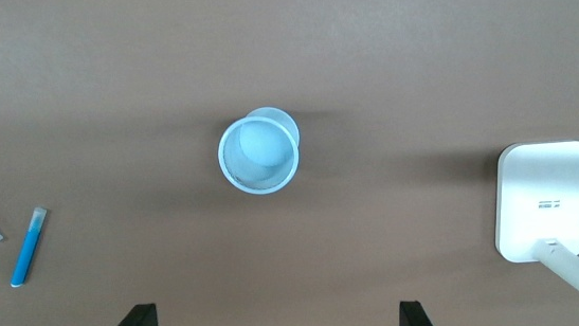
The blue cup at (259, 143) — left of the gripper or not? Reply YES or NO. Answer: YES
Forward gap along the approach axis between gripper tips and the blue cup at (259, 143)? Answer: Estimated 38.1 centimeters.
